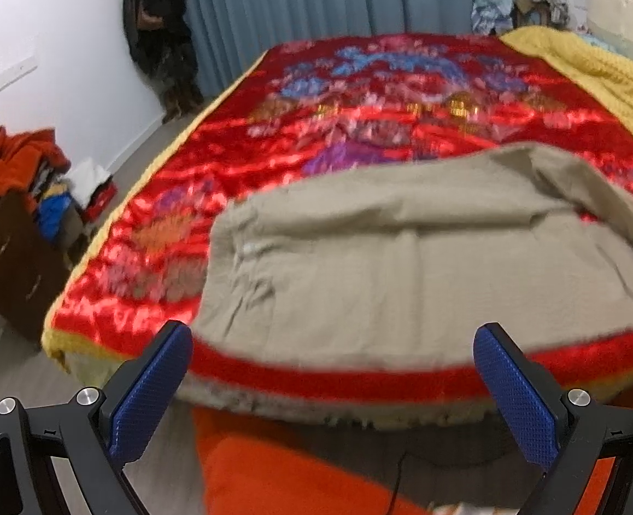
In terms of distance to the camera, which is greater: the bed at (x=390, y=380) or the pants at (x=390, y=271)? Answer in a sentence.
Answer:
Of the bed at (x=390, y=380) and the pants at (x=390, y=271), the one with the larger depth is the pants.
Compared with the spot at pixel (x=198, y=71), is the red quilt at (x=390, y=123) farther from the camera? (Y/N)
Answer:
N
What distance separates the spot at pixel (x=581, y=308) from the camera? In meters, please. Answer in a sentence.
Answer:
The spot at pixel (x=581, y=308) appears at a camera distance of 0.318 meters.
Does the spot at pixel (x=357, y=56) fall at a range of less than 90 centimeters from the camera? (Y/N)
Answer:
N
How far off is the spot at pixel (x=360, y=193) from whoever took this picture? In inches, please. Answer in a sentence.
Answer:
The range from the camera to the spot at pixel (x=360, y=193) is 19.4 inches.
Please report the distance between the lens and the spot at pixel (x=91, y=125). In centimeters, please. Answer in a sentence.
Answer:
The spot at pixel (x=91, y=125) appears at a camera distance of 172.8 centimeters.
